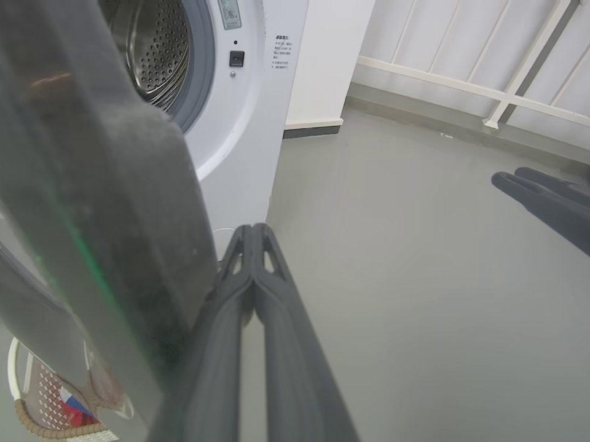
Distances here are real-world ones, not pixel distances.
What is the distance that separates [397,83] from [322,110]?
78.1cm

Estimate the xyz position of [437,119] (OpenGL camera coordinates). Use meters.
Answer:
(0.776, 0.559, -1.693)

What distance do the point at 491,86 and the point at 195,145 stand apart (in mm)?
1787

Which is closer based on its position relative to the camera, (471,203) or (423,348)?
(423,348)

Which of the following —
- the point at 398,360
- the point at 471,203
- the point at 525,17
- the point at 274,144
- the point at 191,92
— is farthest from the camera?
the point at 525,17

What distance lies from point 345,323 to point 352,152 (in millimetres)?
825

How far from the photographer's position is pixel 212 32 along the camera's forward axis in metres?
0.395

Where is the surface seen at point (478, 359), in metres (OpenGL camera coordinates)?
(0.402, -0.305, -0.692)

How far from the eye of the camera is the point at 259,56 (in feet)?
1.431

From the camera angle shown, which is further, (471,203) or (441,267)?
(471,203)

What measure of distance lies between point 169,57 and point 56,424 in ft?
2.587

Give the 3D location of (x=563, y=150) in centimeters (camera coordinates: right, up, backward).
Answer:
(140.2, 37.2, -163.1)

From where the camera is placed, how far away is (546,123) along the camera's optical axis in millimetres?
1673

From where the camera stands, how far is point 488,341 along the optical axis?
73.0 centimetres

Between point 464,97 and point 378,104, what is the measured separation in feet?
1.649

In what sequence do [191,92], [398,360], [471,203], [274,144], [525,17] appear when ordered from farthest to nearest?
[525,17] > [471,203] > [398,360] > [274,144] > [191,92]

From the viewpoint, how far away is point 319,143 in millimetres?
1325

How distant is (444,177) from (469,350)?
2.547 ft

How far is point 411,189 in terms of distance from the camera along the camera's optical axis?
1173 millimetres

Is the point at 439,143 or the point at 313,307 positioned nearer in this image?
the point at 313,307

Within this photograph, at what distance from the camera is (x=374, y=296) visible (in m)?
0.767

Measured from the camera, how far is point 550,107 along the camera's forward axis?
1.594m

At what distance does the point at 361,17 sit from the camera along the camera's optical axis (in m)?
1.104
